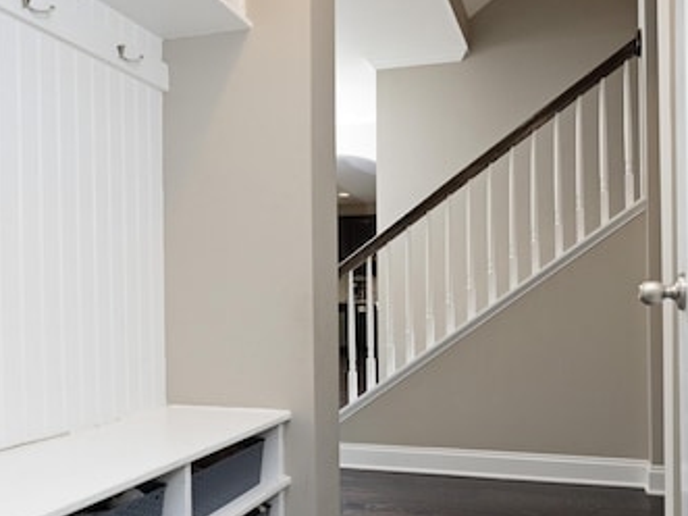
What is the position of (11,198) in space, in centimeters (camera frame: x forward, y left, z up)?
(155, 78, 14)

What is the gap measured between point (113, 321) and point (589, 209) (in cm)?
306

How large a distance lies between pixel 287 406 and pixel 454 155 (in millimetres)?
3043

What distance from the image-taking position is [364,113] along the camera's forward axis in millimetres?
6382

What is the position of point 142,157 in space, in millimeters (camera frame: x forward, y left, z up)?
(2038, 620, 309)

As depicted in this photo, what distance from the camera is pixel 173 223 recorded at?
2.13m

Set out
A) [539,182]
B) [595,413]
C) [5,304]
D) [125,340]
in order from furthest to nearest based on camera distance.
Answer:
[539,182] > [595,413] > [125,340] > [5,304]

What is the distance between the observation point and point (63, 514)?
3.65 ft

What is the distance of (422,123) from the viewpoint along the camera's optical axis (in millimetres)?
4734

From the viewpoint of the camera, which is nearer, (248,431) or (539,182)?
(248,431)

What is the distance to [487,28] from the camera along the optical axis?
458cm

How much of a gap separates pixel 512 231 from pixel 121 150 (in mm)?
2098

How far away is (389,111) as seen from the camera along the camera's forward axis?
190 inches

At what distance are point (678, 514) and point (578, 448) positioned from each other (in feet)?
4.86

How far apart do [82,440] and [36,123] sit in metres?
0.79

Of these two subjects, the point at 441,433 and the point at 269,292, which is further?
the point at 441,433

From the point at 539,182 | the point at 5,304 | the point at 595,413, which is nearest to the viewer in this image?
the point at 5,304

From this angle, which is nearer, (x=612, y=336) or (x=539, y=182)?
(x=612, y=336)

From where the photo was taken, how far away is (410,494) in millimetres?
2986

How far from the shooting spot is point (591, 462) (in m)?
3.13

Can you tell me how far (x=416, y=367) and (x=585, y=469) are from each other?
3.05 feet

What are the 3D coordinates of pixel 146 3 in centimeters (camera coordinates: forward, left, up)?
(186, 55, 71)

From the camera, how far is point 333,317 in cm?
220
